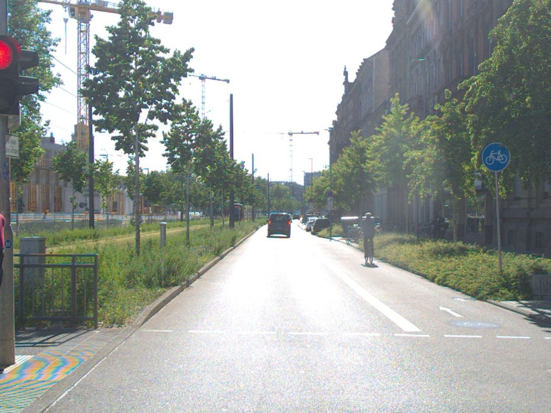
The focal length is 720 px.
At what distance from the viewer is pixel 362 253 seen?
3209 centimetres

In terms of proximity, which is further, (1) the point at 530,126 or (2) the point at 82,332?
(1) the point at 530,126

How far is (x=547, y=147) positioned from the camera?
14837 mm

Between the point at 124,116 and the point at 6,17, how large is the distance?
8966 millimetres

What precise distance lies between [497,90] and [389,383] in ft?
37.9

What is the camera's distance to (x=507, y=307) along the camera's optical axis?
13052 mm

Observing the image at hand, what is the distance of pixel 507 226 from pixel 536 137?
63.6 ft

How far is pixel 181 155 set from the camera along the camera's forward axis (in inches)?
1028

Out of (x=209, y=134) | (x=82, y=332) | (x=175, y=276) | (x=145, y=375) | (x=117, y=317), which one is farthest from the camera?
(x=209, y=134)

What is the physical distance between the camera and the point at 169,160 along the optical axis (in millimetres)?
26917

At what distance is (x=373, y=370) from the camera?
734 cm

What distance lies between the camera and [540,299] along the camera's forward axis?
1386 cm

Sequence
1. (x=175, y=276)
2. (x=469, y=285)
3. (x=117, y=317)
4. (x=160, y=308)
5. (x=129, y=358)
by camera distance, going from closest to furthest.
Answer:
(x=129, y=358)
(x=117, y=317)
(x=160, y=308)
(x=175, y=276)
(x=469, y=285)

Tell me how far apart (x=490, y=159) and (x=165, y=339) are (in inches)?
362

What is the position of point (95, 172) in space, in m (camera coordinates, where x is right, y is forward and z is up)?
(-11.83, 47.38, 2.12)

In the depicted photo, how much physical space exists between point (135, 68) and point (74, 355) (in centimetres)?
1013

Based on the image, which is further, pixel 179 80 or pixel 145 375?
pixel 179 80

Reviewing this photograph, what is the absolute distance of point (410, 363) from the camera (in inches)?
303

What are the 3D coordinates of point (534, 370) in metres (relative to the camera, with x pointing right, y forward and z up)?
(2.69, 7.38, -1.63)

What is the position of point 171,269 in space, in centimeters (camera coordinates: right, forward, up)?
(-224, 1549, -129)

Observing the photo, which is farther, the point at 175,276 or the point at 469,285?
the point at 469,285

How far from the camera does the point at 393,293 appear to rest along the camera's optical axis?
15209 millimetres

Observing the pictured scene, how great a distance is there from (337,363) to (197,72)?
1116 centimetres
